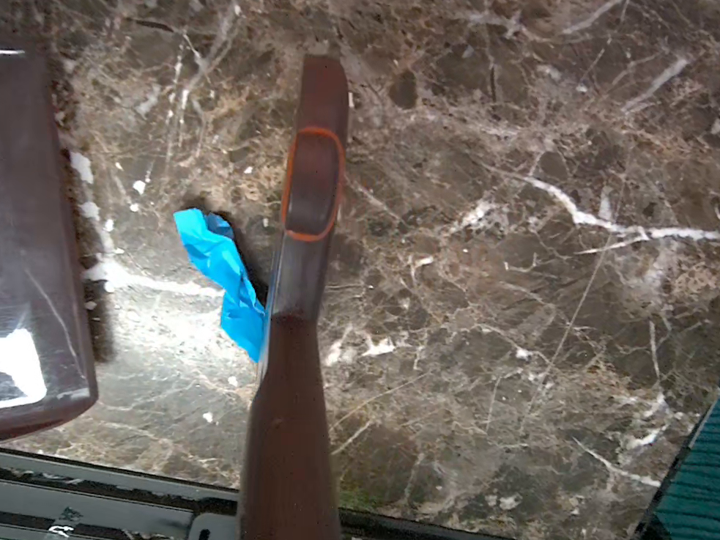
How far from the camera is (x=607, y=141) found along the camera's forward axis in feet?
1.018

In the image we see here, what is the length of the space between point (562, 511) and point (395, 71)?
31.3 centimetres

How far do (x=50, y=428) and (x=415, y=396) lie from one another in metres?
0.220

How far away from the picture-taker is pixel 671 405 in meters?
0.378

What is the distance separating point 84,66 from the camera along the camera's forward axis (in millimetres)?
221

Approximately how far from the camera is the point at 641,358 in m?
0.360

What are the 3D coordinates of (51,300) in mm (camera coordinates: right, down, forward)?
(-161, 15, 236)

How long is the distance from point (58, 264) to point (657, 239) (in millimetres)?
351

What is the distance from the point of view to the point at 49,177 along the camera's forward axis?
22.3 cm

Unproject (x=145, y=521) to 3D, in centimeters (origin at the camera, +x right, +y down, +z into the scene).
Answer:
(-13.6, 14.9, 28.7)

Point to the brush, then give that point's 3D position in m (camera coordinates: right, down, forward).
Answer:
(297, 335), at (-0.019, 0.019, 0.144)

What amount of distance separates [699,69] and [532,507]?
0.278 m

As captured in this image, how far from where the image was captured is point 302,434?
4.28 inches

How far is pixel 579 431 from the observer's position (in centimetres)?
36.2

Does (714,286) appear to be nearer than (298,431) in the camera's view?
No

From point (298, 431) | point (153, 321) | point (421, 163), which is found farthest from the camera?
point (421, 163)

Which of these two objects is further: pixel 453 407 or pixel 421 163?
pixel 453 407

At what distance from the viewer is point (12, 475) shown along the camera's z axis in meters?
0.258
